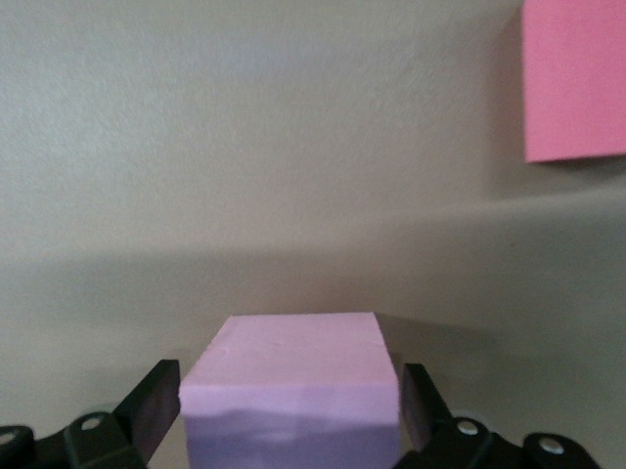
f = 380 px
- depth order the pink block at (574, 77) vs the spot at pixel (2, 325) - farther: spot at pixel (2, 325)
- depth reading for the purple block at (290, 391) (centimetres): 11
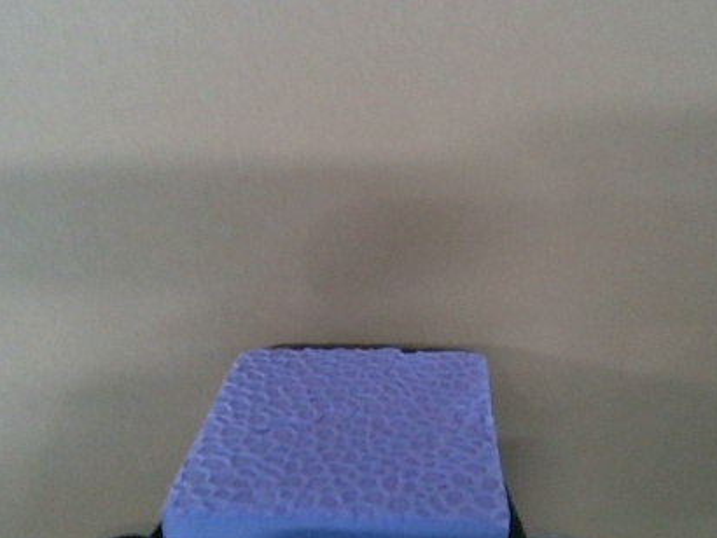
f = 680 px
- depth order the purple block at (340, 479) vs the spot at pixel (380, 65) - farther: spot at pixel (380, 65)
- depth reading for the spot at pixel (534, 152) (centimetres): 15
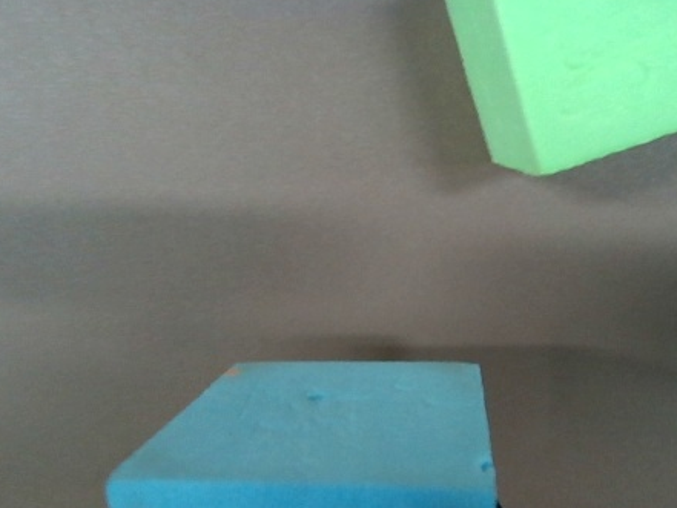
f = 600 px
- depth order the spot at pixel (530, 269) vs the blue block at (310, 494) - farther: spot at pixel (530, 269)
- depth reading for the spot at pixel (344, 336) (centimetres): 20
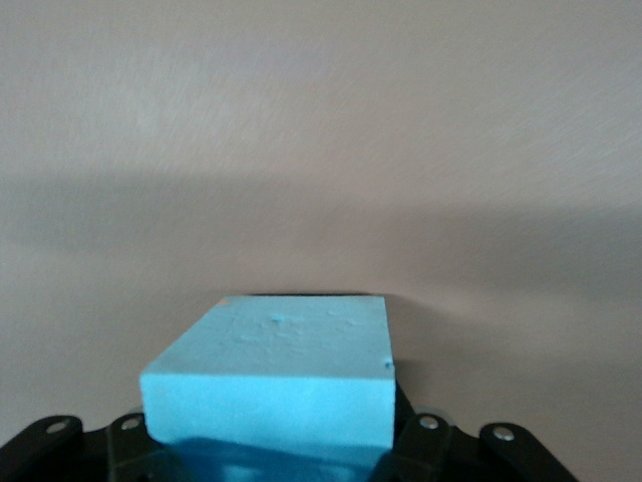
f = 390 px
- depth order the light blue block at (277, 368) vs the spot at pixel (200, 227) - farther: spot at pixel (200, 227)
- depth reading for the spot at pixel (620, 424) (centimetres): 15
